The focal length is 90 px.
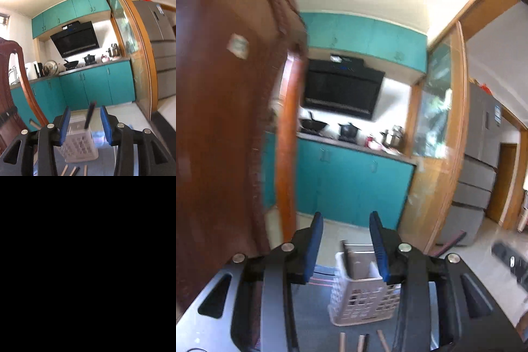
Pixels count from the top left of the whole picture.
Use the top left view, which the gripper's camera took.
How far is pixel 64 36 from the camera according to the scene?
161.4cm

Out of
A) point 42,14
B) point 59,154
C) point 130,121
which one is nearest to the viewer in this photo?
point 59,154

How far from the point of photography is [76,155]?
26.4 centimetres

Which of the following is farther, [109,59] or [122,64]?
[109,59]

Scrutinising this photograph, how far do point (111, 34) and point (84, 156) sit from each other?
82.24 inches

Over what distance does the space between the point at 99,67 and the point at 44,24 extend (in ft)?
5.05

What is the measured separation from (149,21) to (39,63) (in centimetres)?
198.8

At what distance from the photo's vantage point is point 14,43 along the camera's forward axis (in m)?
0.31

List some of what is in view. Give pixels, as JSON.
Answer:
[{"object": "dark chopstick", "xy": [90, 116]}, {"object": "fridge", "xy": [165, 55]}, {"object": "glass partition", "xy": [136, 62]}]

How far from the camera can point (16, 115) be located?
261mm

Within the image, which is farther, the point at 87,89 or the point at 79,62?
the point at 79,62

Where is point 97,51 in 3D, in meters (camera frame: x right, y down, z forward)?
(0.208, -0.774, 1.854)

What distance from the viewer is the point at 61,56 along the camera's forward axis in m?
1.94

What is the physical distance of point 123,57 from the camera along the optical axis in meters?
1.69

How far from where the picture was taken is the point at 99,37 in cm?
178.6

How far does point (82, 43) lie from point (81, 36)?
152 millimetres

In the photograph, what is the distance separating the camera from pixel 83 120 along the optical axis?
303 millimetres

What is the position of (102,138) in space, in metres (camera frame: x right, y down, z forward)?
(0.064, 0.228, 0.365)
